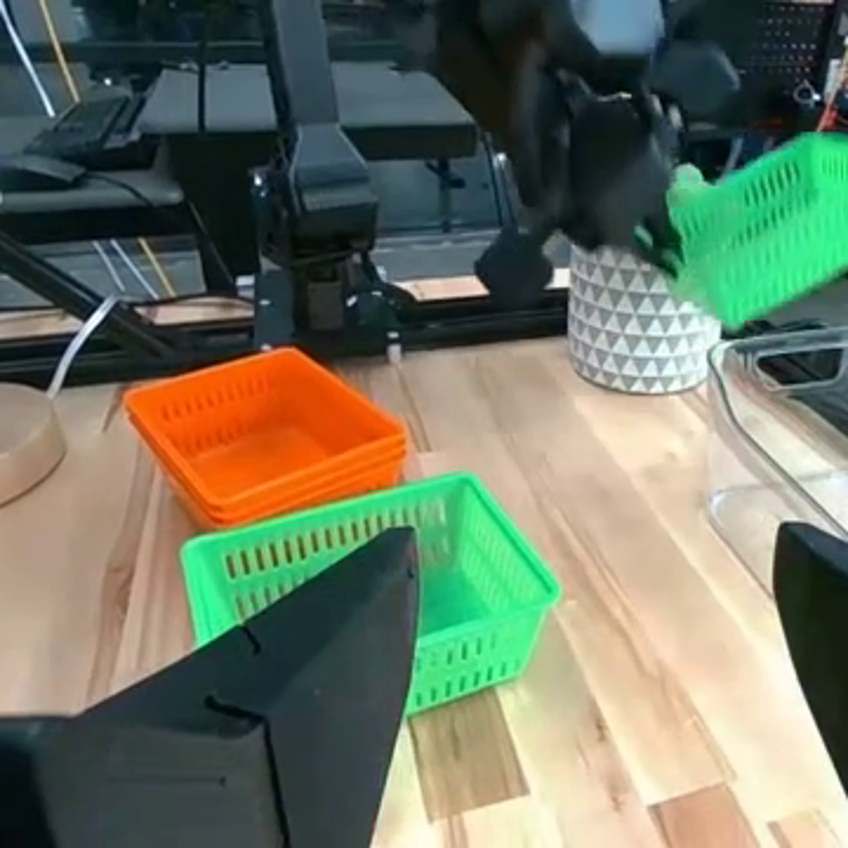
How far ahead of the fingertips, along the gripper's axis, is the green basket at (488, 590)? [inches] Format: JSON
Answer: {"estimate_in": 10.0}
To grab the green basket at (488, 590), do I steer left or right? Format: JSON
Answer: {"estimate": "left"}
